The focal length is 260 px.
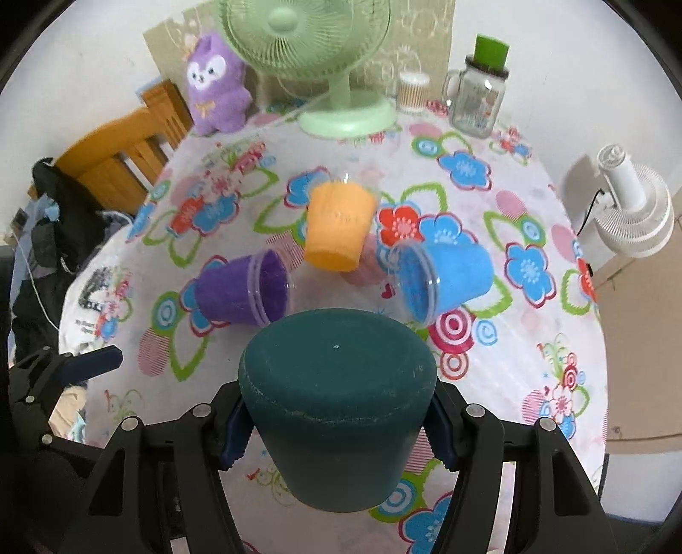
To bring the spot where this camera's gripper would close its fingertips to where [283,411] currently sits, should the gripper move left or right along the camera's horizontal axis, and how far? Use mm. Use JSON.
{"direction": "left", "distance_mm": 17}

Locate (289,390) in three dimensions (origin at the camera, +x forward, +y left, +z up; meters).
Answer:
(0.071, 0.014, -0.028)

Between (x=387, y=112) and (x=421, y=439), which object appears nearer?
(x=421, y=439)

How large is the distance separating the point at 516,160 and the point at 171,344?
22.63 inches

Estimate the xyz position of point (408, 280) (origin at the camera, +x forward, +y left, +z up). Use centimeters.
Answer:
(25.3, -6.8, 1.1)

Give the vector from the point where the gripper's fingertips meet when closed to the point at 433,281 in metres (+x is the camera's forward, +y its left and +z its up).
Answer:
(0.053, -0.068, 0.044)

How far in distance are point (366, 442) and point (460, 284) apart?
164 millimetres

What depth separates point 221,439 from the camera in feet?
0.220

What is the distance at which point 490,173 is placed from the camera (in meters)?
0.315

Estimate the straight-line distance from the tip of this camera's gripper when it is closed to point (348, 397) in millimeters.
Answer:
61

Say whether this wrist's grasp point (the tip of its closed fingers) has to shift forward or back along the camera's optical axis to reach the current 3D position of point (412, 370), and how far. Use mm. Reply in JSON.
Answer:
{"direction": "back", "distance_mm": 51}

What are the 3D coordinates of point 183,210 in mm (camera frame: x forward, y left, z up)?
(335, 237, 124)

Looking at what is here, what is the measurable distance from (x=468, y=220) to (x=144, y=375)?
1.433 feet

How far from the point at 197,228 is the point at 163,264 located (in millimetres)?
71

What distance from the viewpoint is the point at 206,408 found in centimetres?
7.6

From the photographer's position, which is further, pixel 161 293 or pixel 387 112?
pixel 387 112

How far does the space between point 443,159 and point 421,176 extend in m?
0.061

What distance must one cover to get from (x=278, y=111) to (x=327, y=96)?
4.35 inches

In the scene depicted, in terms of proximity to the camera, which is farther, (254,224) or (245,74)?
(245,74)

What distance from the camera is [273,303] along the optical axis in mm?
253

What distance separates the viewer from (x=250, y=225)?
1.006 ft

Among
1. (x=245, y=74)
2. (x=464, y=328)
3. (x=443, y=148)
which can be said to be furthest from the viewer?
(x=245, y=74)

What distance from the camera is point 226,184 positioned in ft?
1.130

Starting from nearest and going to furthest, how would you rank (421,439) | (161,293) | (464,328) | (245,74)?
1. (421,439)
2. (464,328)
3. (161,293)
4. (245,74)

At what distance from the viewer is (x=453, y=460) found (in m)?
0.062

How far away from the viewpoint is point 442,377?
0.220 metres

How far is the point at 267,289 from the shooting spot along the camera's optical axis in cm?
25.3
